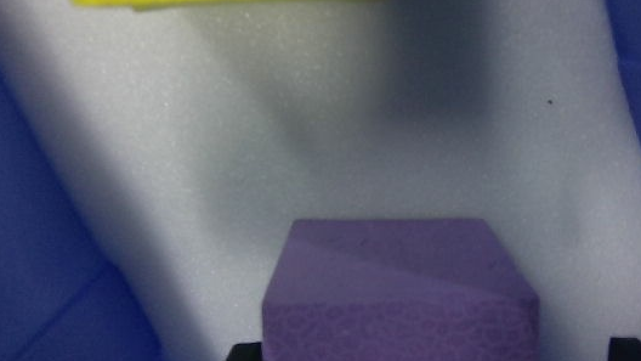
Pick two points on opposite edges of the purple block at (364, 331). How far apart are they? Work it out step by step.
Real span ≈ 6.0 cm
Edge pixels: (264, 331), (537, 331)
Apparent span = 537 - 264 = 273 px
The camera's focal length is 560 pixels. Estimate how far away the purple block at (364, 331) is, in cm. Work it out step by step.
Depth = focal length × real span / apparent span = 560 × 6.0 / 273 = 12.3 cm
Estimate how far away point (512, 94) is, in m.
0.171
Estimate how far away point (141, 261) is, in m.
0.176
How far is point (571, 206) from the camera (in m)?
0.179
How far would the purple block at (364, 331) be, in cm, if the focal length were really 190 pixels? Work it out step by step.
Depth = focal length × real span / apparent span = 190 × 6.0 / 273 = 4.2 cm
